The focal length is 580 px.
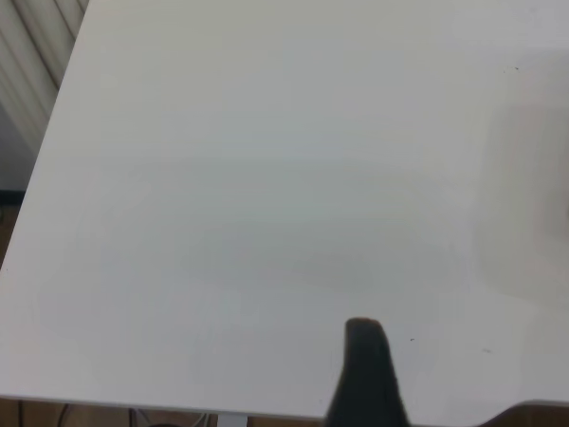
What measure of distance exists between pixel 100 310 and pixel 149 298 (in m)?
0.04

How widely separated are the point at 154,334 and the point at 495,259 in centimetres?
29.7

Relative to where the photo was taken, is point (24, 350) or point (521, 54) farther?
point (521, 54)

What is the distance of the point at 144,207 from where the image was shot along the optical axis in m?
0.54

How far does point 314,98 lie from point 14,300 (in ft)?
1.11

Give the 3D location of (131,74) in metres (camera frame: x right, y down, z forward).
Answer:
(-0.162, -0.147, 0.623)

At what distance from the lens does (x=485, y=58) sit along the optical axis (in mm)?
612

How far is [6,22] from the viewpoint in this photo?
687 millimetres

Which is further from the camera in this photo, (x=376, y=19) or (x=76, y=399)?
(x=376, y=19)

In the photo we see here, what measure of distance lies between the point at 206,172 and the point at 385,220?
0.578ft

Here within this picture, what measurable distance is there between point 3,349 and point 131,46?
0.34 metres

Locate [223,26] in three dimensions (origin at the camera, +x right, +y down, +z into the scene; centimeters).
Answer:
(-6.8, -20.8, 65.1)

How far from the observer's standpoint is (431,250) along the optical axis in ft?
1.67

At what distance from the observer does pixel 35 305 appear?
50.0 cm

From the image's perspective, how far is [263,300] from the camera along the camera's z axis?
49.3 cm

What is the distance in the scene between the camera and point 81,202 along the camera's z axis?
54.8 cm

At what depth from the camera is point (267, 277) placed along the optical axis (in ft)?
1.65

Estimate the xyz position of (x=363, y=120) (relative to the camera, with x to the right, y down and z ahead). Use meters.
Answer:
(0.079, -0.092, 0.580)

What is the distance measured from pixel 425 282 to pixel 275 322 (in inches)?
5.19

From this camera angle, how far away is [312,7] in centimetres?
65.9
